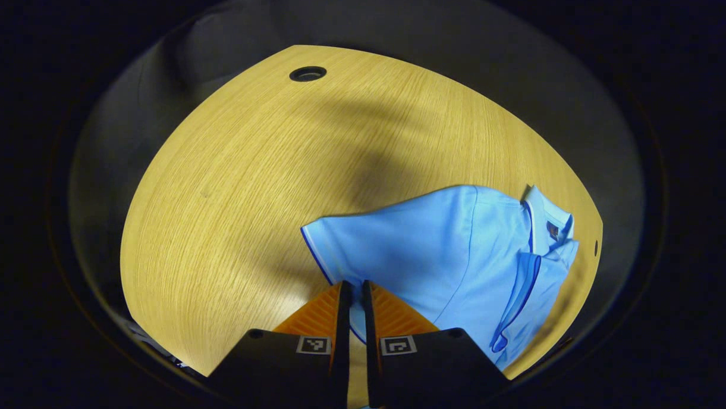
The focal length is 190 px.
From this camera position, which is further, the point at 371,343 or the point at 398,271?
the point at 398,271

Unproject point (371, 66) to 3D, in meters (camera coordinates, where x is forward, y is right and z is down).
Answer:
(0.227, 0.016, -0.247)

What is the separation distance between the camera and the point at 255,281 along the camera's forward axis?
5.29 inches

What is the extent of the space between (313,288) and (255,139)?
0.182 m

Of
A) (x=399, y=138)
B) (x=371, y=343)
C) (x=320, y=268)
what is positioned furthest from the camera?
(x=399, y=138)

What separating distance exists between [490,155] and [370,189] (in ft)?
0.548

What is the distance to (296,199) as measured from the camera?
16.0cm

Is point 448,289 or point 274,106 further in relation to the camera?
point 274,106

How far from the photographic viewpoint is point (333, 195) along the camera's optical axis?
164 millimetres

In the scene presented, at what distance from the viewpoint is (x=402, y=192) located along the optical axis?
171mm

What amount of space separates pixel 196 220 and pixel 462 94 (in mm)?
408

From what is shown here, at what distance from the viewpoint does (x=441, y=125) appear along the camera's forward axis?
0.652 ft

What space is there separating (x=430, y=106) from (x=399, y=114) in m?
0.053

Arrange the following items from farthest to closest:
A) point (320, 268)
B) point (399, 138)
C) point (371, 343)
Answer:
1. point (399, 138)
2. point (320, 268)
3. point (371, 343)

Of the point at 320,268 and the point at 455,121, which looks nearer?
the point at 320,268

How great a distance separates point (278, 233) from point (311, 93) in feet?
0.644

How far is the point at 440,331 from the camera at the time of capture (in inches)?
2.39

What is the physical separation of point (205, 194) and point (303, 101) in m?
0.168

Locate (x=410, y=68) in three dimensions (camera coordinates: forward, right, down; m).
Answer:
(0.234, 0.082, -0.257)

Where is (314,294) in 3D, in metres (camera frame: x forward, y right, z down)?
(0.137, -0.039, 0.085)

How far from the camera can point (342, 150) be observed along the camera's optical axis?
17.8 cm

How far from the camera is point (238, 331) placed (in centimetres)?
11.4

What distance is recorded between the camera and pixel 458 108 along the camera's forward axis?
21.3 cm
